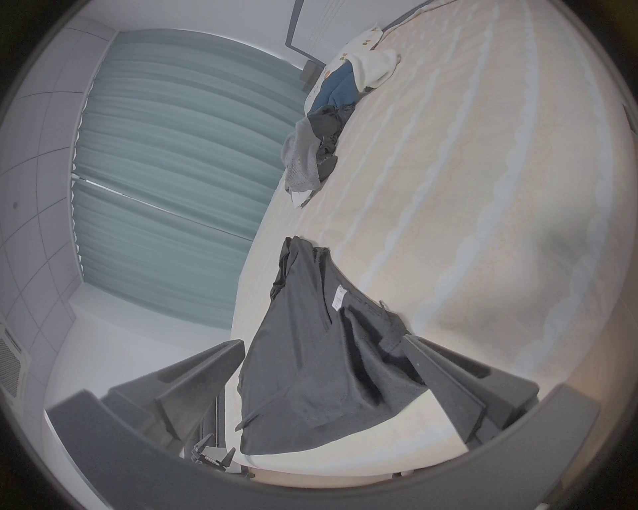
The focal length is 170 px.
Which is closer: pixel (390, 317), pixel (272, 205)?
Pixel (390, 317).
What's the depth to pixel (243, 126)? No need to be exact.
123 centimeters.
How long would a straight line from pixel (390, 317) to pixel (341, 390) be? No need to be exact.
10 centimeters.
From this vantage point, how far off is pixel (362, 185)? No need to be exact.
25 centimeters.
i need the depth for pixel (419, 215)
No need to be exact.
15 centimeters.
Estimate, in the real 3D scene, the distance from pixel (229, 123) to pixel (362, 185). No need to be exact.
164 centimeters.
